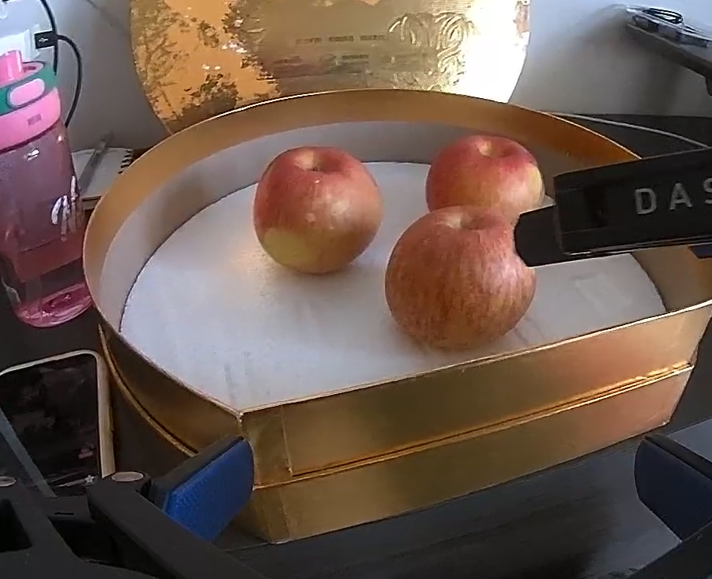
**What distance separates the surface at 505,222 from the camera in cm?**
30.2

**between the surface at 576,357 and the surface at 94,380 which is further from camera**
surface at 94,380

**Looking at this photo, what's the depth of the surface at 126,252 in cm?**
35.7

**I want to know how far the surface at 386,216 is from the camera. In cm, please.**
43.1

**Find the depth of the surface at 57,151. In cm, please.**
31.9

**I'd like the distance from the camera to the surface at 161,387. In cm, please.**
21.7

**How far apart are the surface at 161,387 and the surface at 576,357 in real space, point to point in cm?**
16.8

